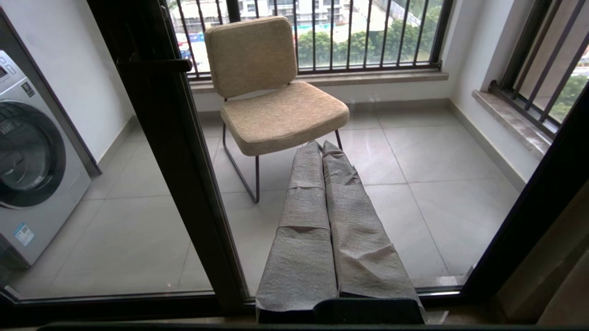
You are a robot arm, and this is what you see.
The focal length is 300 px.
Based on this photo, what's the distance between the black lever handle at pixel (x=157, y=65) and pixel (x=401, y=26) in feet? Digits only.

7.1

Would you say the black lever handle at pixel (x=157, y=65) or pixel (x=401, y=26) is farther from the camera?

pixel (x=401, y=26)

From this vantage point, how far off is pixel (x=460, y=78) in feet? Digits only.

7.5

hey which is further back, pixel (x=94, y=49) or pixel (x=20, y=127)

pixel (x=94, y=49)

In this picture, how far from the camera is pixel (x=17, y=140) in feet? Digits only.

4.4

